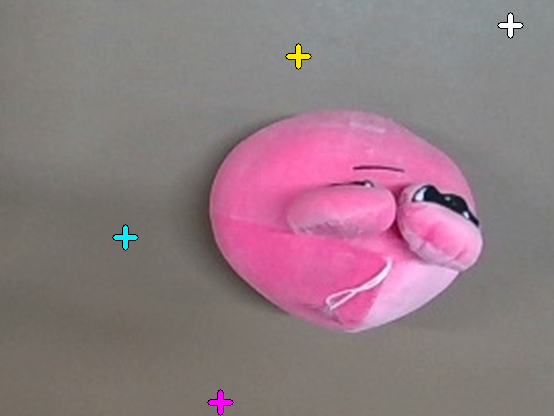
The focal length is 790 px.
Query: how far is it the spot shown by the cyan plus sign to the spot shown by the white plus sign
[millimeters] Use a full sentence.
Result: distance from the spot shown by the cyan plus sign to the spot shown by the white plus sign is roughly 340 mm
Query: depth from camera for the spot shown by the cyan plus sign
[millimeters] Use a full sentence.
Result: The camera sees the spot shown by the cyan plus sign at a depth of 639 mm.
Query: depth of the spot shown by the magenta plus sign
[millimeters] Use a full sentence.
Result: The distance from the camera to the spot shown by the magenta plus sign is 667 mm.
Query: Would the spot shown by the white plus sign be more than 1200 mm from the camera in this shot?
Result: Nope.
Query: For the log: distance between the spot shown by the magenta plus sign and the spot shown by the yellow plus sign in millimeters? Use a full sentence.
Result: From the spot shown by the magenta plus sign to the spot shown by the yellow plus sign it is 294 mm.
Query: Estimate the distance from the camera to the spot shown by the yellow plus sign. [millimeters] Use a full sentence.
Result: From where the picture was taken, the spot shown by the yellow plus sign is about 622 mm away.
